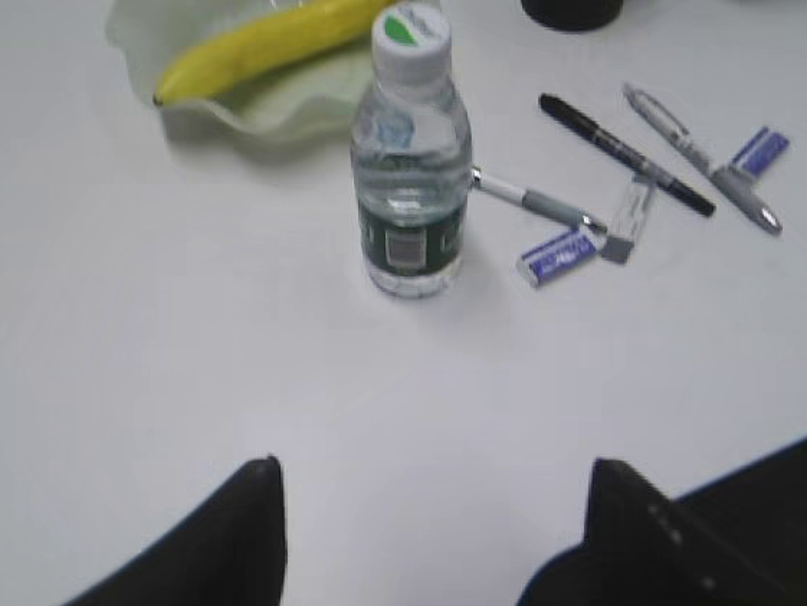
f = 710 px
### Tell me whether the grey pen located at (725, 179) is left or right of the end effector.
right

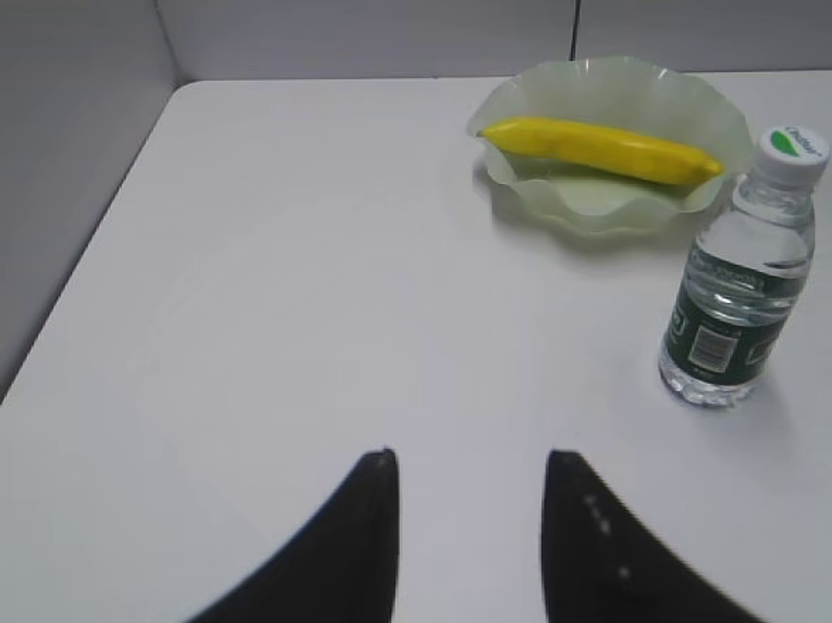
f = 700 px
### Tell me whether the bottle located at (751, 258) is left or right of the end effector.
right

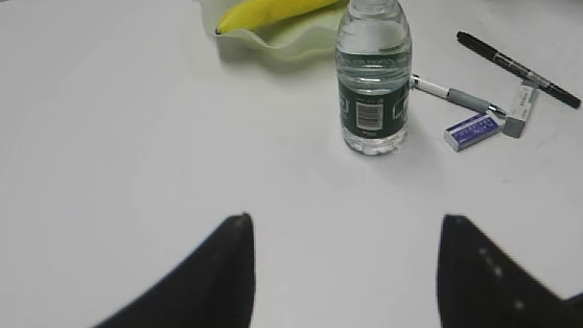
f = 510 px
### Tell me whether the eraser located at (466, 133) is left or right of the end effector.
right

